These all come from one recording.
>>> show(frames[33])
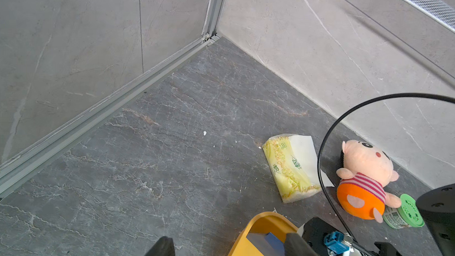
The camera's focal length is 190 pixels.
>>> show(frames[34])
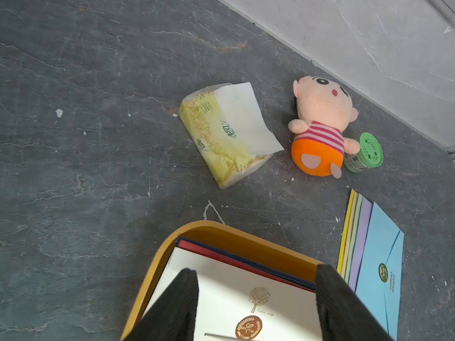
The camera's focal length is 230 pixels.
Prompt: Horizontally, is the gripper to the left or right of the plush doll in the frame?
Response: left

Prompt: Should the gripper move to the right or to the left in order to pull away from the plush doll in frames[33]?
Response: left

